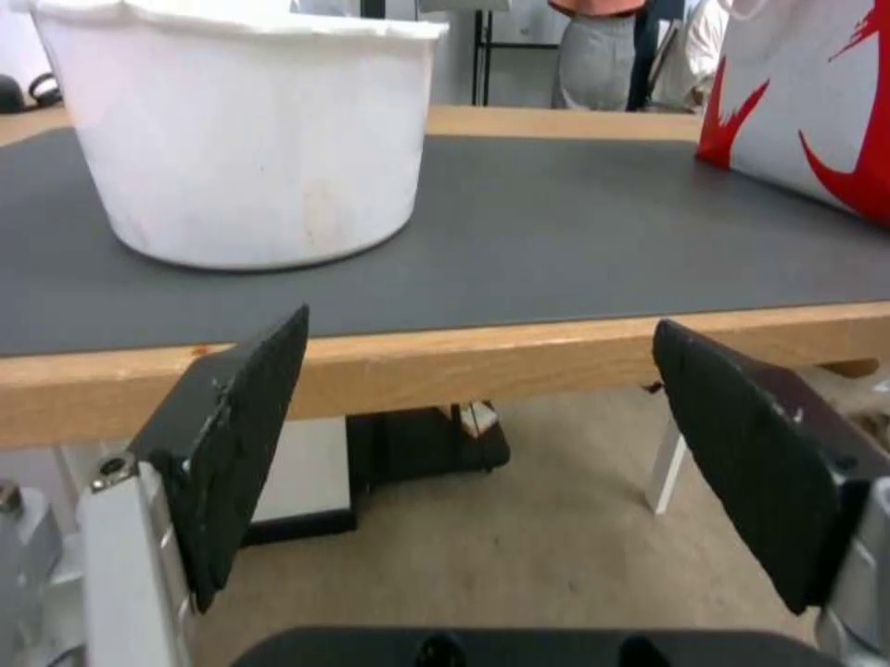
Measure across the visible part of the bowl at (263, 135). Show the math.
Real size ≈ 18.8 cm
Endpoints: (76, 135), (424, 135)
Apparent size = 424 - 76 = 348 px
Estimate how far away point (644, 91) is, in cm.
228.4
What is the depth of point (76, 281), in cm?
23.5
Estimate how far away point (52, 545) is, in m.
0.074
